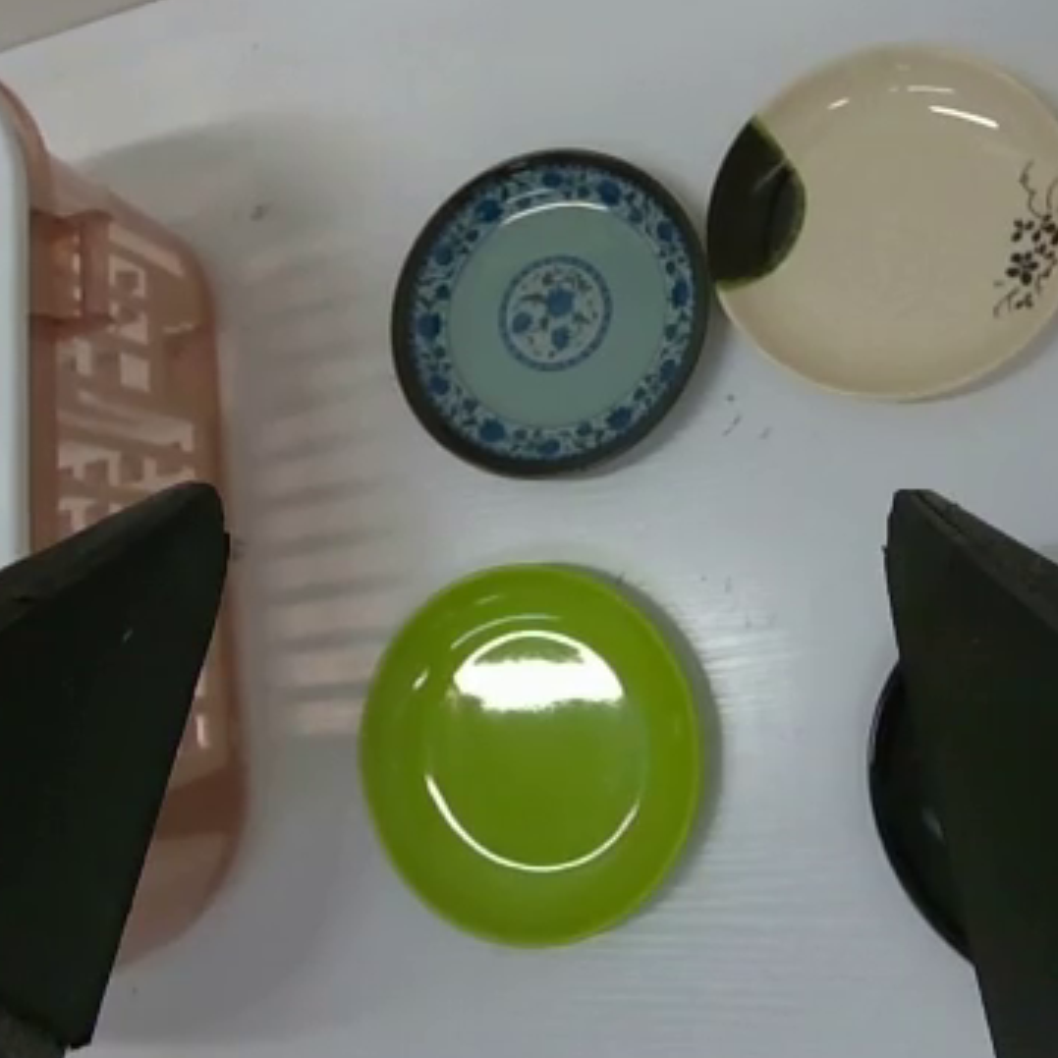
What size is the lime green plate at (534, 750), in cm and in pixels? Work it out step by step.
Physical size ≈ 14.9 cm
Edge pixels: (516, 565), (548, 944)
Size in pixels = √((548 - 516)² + (944 - 565)²) = 380 px
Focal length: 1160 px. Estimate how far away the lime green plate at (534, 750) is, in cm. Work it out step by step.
Depth = focal length · physical size / size in pixels = 1160 · 14.9 / 380 = 45.5 cm
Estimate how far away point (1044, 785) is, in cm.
9.6
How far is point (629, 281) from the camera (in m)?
0.514
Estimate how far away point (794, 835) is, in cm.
44.4
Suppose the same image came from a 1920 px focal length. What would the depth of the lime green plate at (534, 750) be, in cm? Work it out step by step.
Depth = focal length · physical size / size in pixels = 1920 · 14.9 / 380 = 75.3 cm
